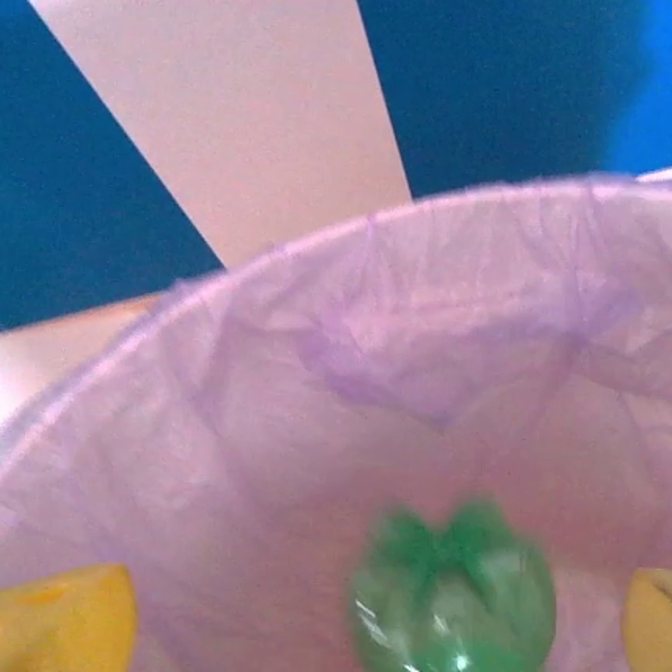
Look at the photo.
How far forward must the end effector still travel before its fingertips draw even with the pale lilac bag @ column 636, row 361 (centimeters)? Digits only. 8.2
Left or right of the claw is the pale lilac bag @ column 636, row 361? right
